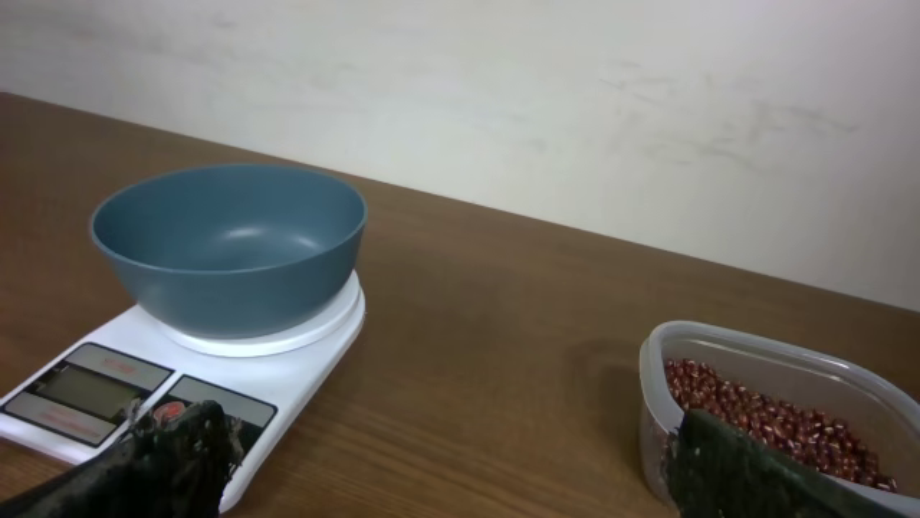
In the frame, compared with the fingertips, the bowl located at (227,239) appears higher.
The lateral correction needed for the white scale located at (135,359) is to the left.
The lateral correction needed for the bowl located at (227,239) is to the left.
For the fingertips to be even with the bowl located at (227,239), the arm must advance 279 millimeters.
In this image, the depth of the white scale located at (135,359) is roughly 294 millimeters.
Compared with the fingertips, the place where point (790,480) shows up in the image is lower.
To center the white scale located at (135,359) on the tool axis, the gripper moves 204 millimeters to the left and 109 millimeters down.
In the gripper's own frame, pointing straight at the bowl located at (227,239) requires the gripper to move down.
